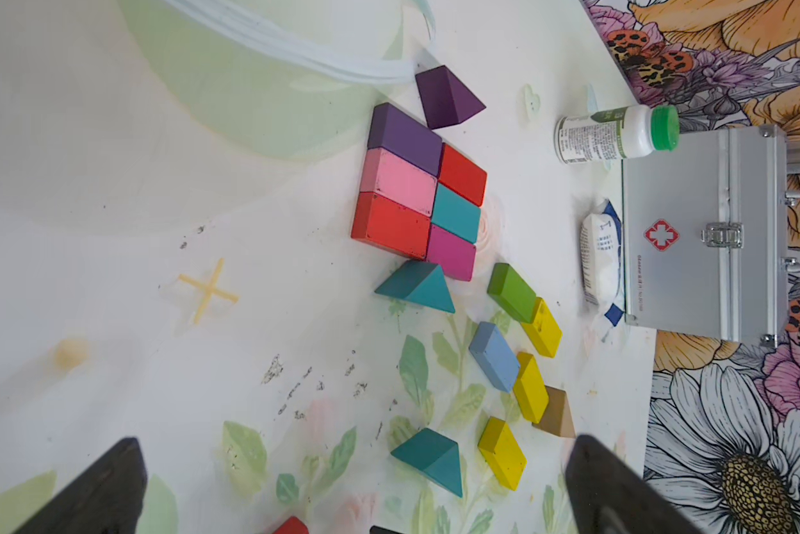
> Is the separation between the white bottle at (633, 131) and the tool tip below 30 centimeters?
nope
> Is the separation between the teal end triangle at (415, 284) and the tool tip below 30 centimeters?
yep
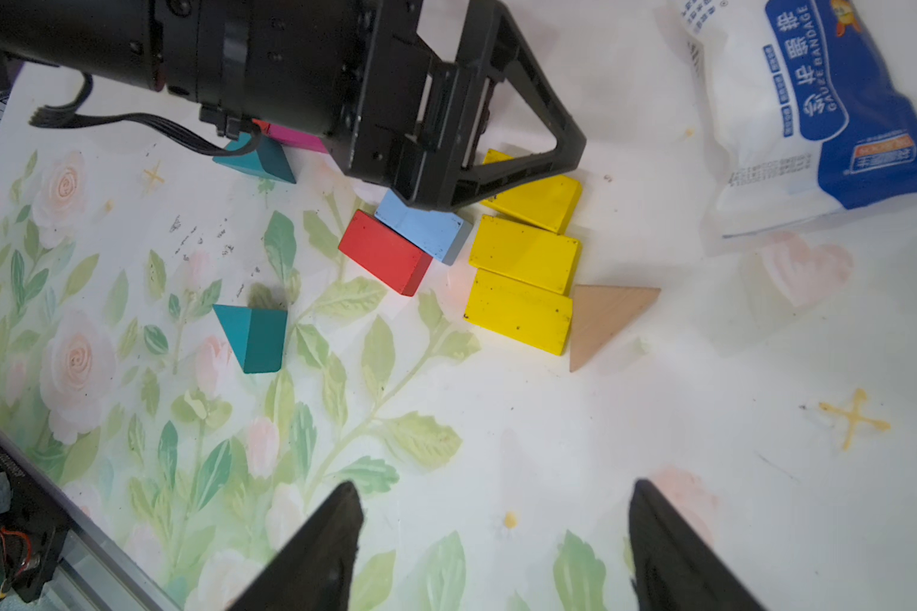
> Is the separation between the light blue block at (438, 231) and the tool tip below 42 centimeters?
yep
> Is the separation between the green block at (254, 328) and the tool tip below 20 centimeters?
nope
